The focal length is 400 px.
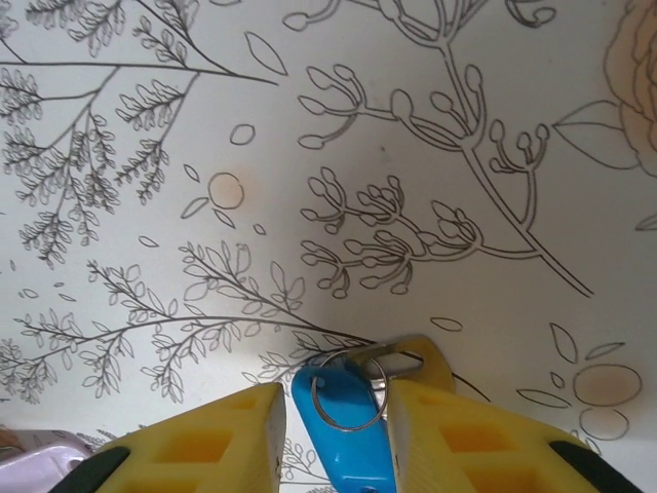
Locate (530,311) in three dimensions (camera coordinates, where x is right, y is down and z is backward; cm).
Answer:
(4.2, 1.4, -8.4)

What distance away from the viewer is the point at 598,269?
0.256 feet

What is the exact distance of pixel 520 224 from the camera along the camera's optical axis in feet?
0.26

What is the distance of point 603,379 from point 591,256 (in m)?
0.03

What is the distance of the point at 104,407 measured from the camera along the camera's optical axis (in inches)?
5.10

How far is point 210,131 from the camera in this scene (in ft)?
0.29

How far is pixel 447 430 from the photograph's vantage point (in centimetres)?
7.0

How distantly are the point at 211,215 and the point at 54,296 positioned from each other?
0.207 feet

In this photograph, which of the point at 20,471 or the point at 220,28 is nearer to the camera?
the point at 220,28

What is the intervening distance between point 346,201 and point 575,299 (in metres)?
0.05

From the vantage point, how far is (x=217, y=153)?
0.299 feet

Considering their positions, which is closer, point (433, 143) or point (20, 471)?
point (433, 143)

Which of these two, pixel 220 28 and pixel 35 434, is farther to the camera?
pixel 35 434

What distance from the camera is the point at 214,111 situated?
0.09 metres

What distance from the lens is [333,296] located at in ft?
0.31

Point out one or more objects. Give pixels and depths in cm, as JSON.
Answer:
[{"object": "blue-tagged key", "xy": [344, 405], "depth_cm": 9.8}]

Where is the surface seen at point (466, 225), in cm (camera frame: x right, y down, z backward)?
(2.8, -0.4, -8.2)

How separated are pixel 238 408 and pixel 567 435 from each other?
0.189ft
